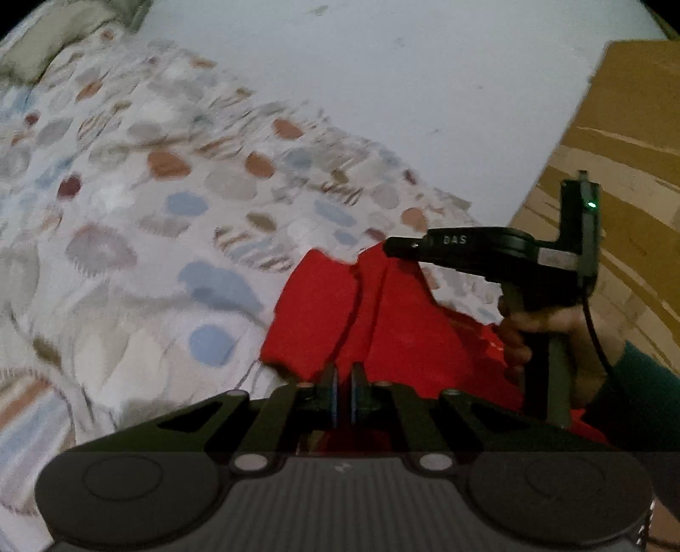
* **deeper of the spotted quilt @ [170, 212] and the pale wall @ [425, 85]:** The pale wall.
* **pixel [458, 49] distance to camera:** 108.2 cm.
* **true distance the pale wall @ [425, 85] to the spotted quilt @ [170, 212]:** 138.4 cm.
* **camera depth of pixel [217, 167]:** 37.6 cm.
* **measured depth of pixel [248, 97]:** 52.9 cm.
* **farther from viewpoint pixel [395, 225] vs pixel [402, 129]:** Pixel [402, 129].
